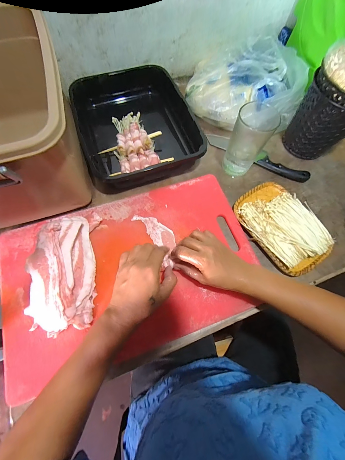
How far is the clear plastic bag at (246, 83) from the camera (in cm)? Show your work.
Edge pixels: (187, 83), (307, 83)
Real size ≈ 28.2 cm
Apparent size = 307 − 187 = 120 px
Focal length ≈ 190 px
Distance from the camera = focal length × real size / apparent size = 190 × 28.2 / 120 = 44.6 cm
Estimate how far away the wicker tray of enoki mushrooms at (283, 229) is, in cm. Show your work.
Edge pixels: (251, 189), (315, 266)
Real size ≈ 19.7 cm
Apparent size = √((315 − 251)² + (266 − 189)²) = 100 px
Distance from the camera = focal length × real size / apparent size = 190 × 19.7 / 100 = 37.4 cm
